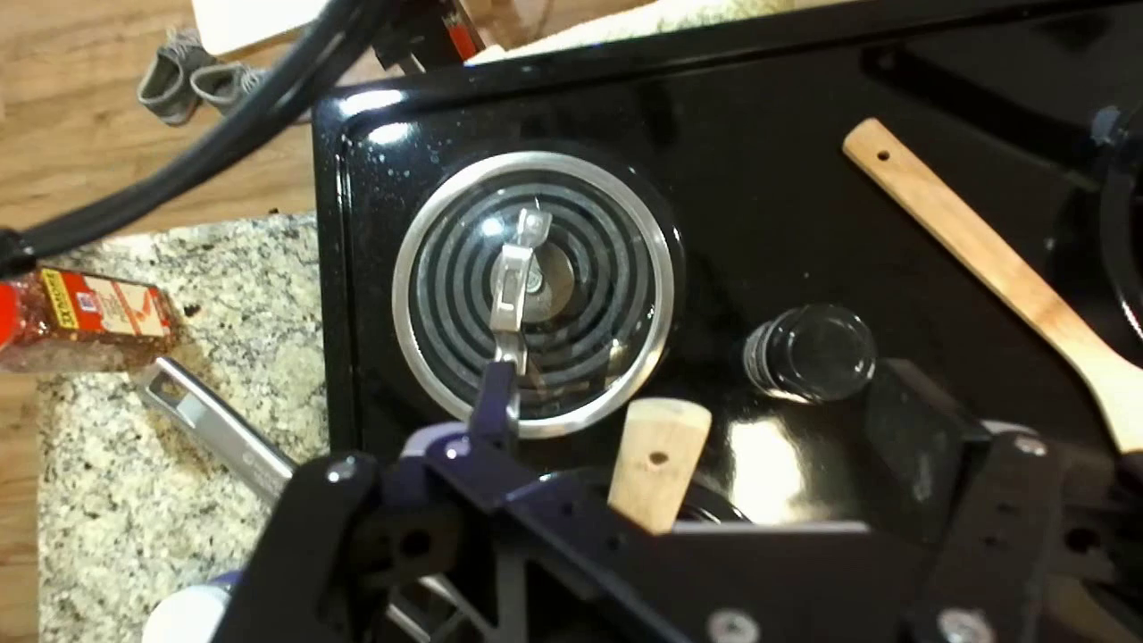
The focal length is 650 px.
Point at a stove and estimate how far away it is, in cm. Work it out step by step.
Position in the image: (661, 139)
Edge pixels: (321, 263), (1103, 263)
Span in pixels = 1103 - 321 = 782 px
Physical span ≈ 47.2 cm
Distance = focal length * physical span / span in pixels = 650 * 47.2 / 782 = 39.2 cm
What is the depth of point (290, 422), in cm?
49.0
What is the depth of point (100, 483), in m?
0.51
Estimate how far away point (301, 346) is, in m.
0.49
